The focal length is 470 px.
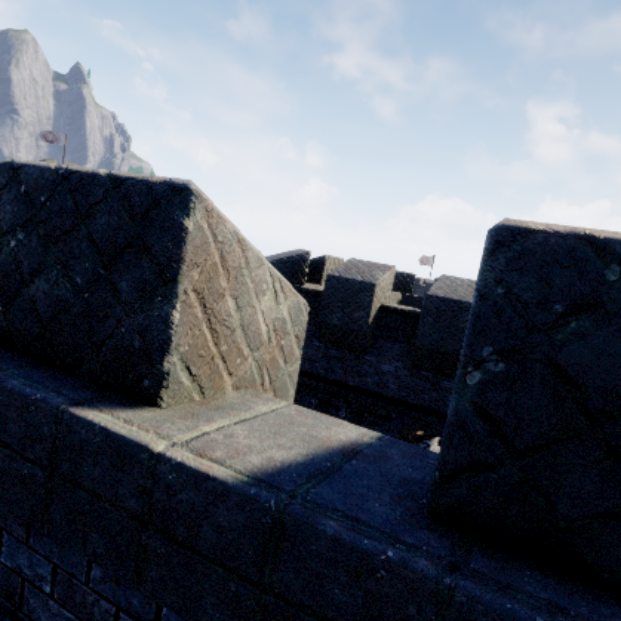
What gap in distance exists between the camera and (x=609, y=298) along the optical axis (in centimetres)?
127

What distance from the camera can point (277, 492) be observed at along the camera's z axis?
5.06ft

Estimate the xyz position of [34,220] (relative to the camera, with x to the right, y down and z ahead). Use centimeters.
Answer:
(-138, -45, 246)

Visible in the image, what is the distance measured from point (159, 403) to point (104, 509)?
46 cm

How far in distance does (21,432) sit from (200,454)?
888 mm

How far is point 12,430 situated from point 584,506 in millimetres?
2196

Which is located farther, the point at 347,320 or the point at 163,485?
the point at 347,320

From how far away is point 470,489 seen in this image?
145 cm

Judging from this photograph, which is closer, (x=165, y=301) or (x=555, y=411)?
(x=555, y=411)

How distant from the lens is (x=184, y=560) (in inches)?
64.6

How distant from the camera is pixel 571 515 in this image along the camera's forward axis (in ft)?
4.32

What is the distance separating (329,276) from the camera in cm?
1184

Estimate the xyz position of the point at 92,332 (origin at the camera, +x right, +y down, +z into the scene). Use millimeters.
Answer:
(-1010, 107, 2265)

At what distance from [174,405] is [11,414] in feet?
2.20

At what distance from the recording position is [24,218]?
2.50 m

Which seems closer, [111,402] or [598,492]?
[598,492]

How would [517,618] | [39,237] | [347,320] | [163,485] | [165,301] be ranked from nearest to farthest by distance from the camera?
[517,618], [163,485], [165,301], [39,237], [347,320]

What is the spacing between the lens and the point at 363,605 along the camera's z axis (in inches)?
52.1

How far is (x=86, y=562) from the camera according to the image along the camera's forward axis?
1891mm

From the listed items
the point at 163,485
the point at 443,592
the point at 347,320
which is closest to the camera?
the point at 443,592

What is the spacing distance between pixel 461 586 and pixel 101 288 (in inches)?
74.1

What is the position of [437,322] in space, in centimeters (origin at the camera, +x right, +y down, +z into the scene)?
(289, 28, 1055)

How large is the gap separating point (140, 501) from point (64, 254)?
1.27 meters
